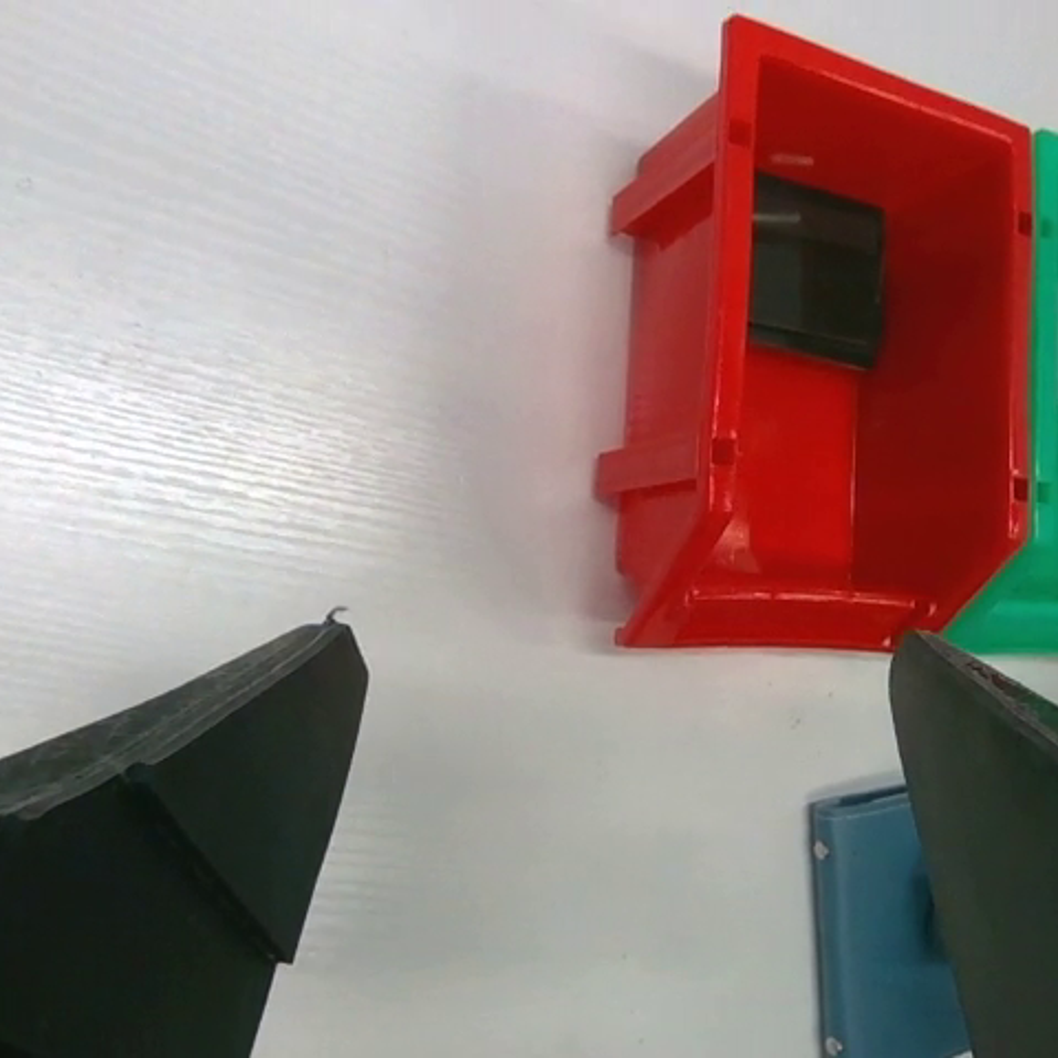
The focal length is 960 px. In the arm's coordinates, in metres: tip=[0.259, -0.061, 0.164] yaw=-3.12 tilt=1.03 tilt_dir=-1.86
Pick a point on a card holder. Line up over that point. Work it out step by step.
Card holder: at (862, 904)
Spot straight below the gripper: (404, 624)
Offset right in the image ≈ 0.167 m
Offset up in the image ≈ -0.104 m
Image right, in the arm's axes = (cos(yaw), sin(yaw)) = (cos(-3.12), sin(-3.12)) = (-1.000, -0.022)
Image up, in the arm's axes = (-sin(yaw), cos(yaw)) = (0.022, -1.000)
Move = offset right × image right + offset up × image up = 0.167 × (-1.000, -0.022) + (-0.104) × (0.022, -1.000) = (-0.169, 0.100) m
New position = tip + move = (0.259, -0.061) + (-0.169, 0.100) = (0.090, 0.039) m
Length of the move = √((-0.169)² + 0.100²) = 0.196 m
Lined up before the move (within 0.02 m)? 0.196 ≥ 0.02, so no
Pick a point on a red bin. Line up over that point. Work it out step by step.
Red bin: at (695, 474)
Spot straight below the gripper: (404, 624)
Offset right in the image ≈ 0.064 m
Offset up in the image ≈ 0.043 m
Image right, in the arm's axes = (cos(yaw), sin(yaw)) = (cos(-3.12), sin(-3.12)) = (-1.000, -0.022)
Image up, in the arm's axes = (-sin(yaw), cos(yaw)) = (0.022, -1.000)
Move = offset right × image right + offset up × image up = 0.064 × (-1.000, -0.022) + 0.043 × (0.022, -1.000) = (-0.063, -0.044) m
New position = tip + move = (0.259, -0.061) + (-0.063, -0.044) = (0.196, -0.105) m
Length of the move = √((-0.063)² + (-0.044)²) = 0.077 m
Lined up before the move (within 0.02 m)? 0.077 ≥ 0.02, so no
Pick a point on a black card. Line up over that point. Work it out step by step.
Black card: at (814, 267)
Spot straight below the gripper: (404, 624)
Offset right in the image ≈ 0.139 m
Offset up in the image ≈ 0.128 m
Image right, in the arm's axes = (cos(yaw), sin(yaw)) = (cos(-3.12), sin(-3.12)) = (-1.000, -0.022)
Image up, in the arm's axes = (-sin(yaw), cos(yaw)) = (0.022, -1.000)
Move = offset right × image right + offset up × image up = 0.139 × (-1.000, -0.022) + 0.128 × (0.022, -1.000) = (-0.136, -0.131) m
New position = tip + move = (0.259, -0.061) + (-0.136, -0.131) = (0.123, -0.192) m
Length of the move = √((-0.136)² + (-0.131)²) = 0.189 m
Lined up before the move (within 0.02 m)? 0.189 ≥ 0.02, so no
